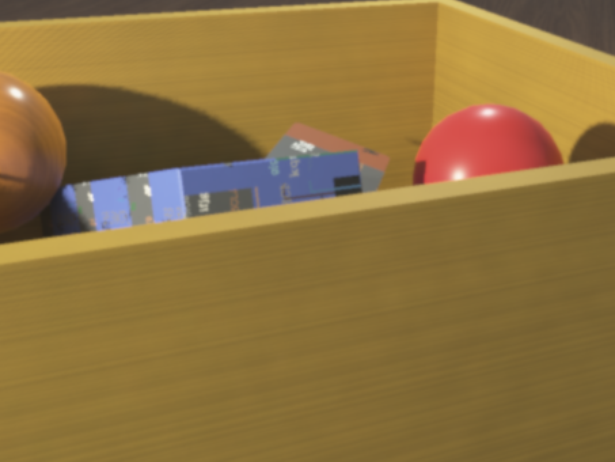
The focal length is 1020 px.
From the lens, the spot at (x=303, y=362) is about 0.305 m away.
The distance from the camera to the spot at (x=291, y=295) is 0.295 m.
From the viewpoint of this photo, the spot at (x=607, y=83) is 0.464 m away.
